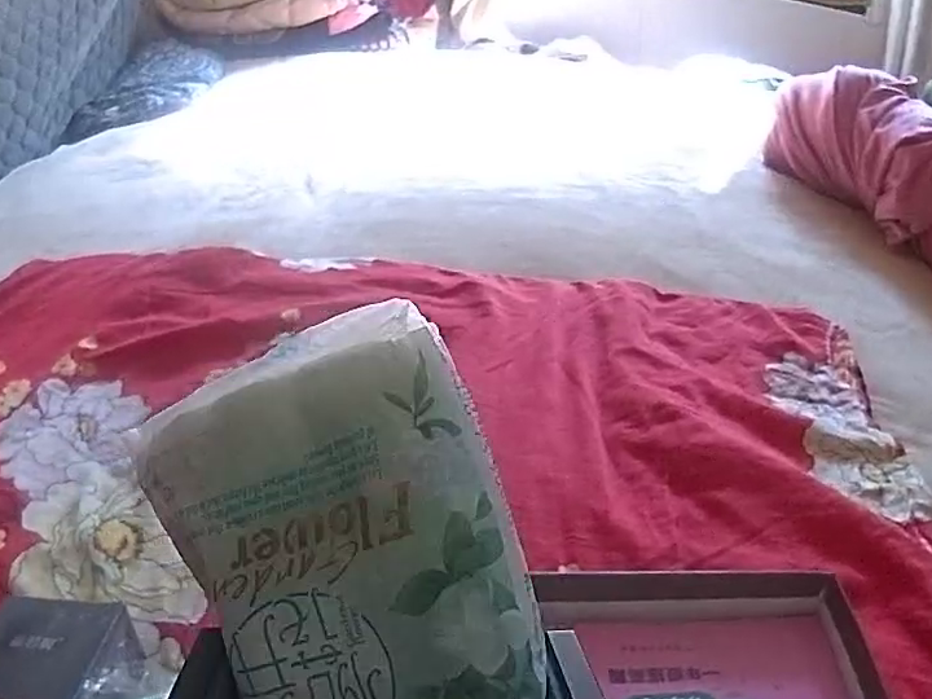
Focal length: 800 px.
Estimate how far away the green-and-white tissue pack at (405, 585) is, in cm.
10.9
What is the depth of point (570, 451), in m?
0.551
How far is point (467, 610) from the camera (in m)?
0.102
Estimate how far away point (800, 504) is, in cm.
47.3
